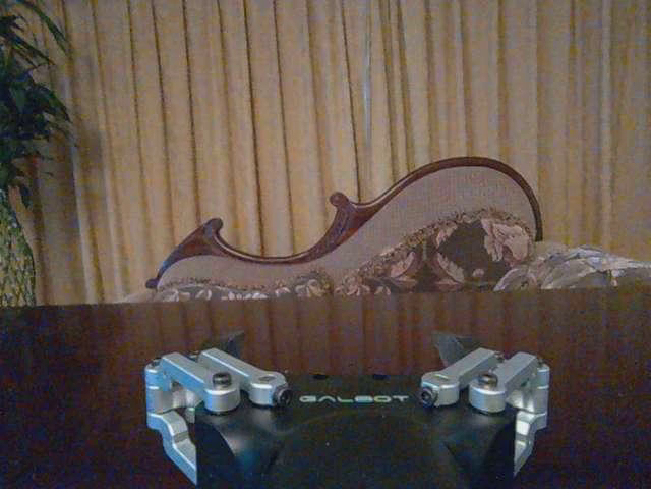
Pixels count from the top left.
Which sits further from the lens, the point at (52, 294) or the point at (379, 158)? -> The point at (52, 294), by depth.
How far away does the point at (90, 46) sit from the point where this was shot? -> 7.5 feet from the camera.
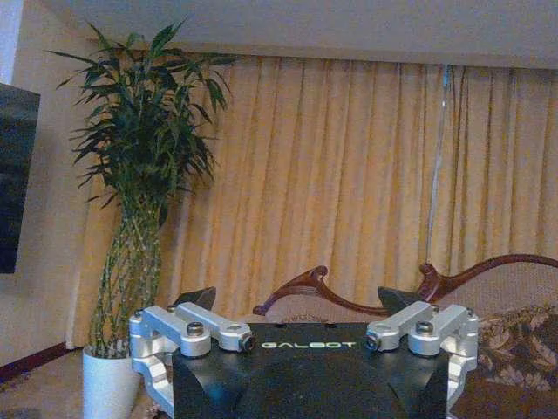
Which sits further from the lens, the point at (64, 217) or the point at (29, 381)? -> The point at (64, 217), by depth.
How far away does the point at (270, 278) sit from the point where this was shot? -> 7.9 feet from the camera.
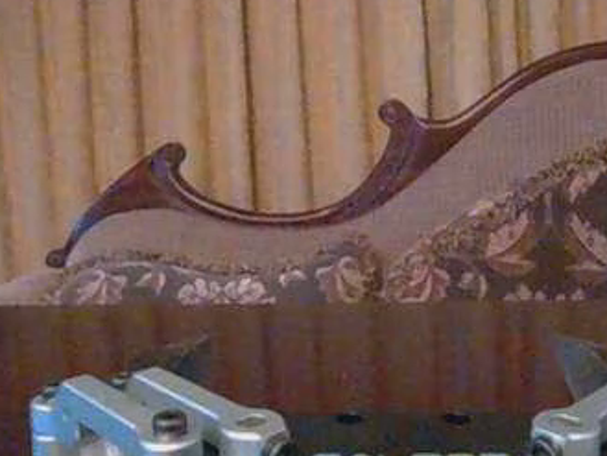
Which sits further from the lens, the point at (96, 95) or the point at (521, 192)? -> The point at (96, 95), by depth.
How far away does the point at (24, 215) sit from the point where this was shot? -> 8.2 feet from the camera.
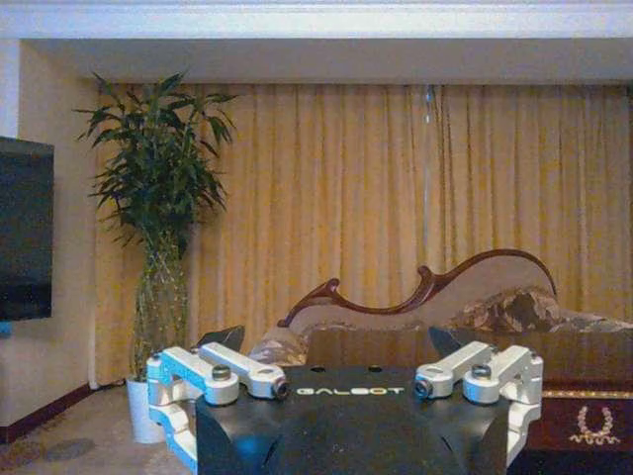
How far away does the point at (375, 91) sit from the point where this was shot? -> 9.7 feet from the camera.
